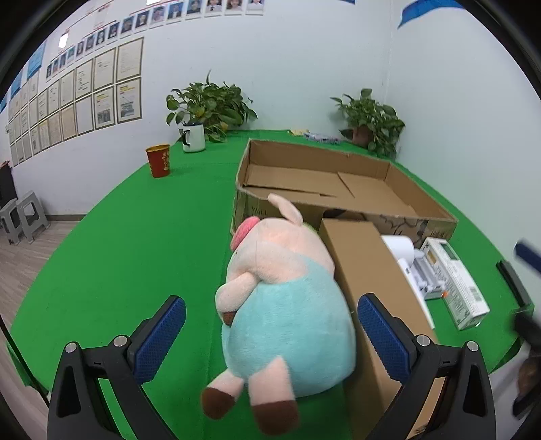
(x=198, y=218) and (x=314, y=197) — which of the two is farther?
(x=314, y=197)

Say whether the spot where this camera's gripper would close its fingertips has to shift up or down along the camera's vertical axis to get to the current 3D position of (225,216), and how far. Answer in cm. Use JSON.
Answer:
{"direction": "up", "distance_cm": 6.8}

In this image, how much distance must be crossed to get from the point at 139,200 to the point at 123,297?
277 millimetres

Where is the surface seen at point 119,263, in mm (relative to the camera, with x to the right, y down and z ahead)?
(-238, 47, 262)

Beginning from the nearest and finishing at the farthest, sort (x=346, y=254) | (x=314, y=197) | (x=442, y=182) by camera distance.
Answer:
(x=346, y=254), (x=314, y=197), (x=442, y=182)

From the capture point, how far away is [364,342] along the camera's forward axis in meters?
0.142

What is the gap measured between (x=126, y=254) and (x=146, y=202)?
0.562 feet

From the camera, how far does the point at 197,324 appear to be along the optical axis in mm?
206

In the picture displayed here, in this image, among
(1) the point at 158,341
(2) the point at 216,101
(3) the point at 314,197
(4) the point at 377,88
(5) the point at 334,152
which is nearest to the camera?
(1) the point at 158,341

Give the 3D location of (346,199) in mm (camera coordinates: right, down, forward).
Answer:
(180, -81, 469)

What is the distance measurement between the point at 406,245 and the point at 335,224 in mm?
124

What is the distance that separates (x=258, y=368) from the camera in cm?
11.0

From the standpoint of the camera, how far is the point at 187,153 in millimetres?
707

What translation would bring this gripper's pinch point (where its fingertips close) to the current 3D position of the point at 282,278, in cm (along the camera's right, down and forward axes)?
(0.8, -0.4, 1.2)

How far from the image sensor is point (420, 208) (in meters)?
0.424

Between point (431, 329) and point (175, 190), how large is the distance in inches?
21.19

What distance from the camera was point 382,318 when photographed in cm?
7.7

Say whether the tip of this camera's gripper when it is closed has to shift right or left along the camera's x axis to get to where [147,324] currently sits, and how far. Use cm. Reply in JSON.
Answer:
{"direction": "left", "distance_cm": 5.3}

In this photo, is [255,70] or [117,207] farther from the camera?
[255,70]

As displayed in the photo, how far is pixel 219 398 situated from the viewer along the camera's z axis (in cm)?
10.7

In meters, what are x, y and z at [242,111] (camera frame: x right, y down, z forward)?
(-0.160, -0.700, 1.036)

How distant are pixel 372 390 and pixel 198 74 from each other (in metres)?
1.506

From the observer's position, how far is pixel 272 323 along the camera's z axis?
12.3 cm

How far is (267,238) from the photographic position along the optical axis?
170mm

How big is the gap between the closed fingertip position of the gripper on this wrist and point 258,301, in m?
0.013

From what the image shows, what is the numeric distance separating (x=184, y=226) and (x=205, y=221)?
0.039 metres
